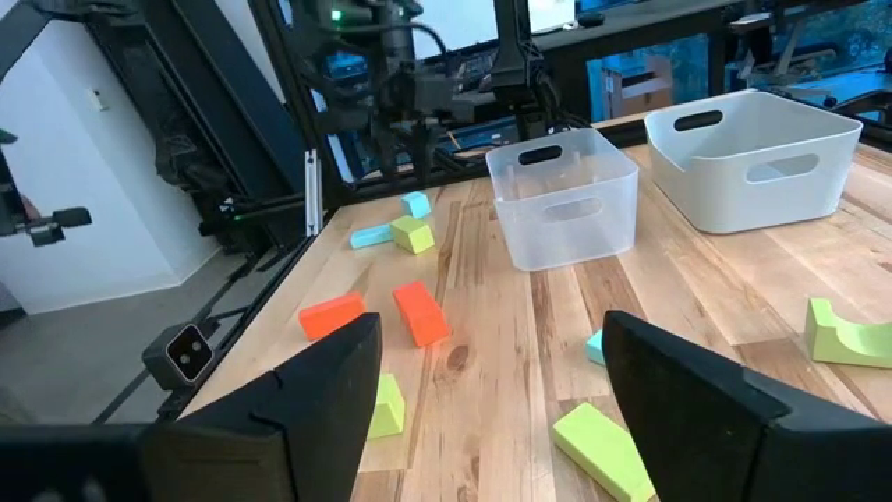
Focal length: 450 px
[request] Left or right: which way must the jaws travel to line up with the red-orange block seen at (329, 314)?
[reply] left
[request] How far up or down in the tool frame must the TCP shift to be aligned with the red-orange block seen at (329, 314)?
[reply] down by 15.6 cm
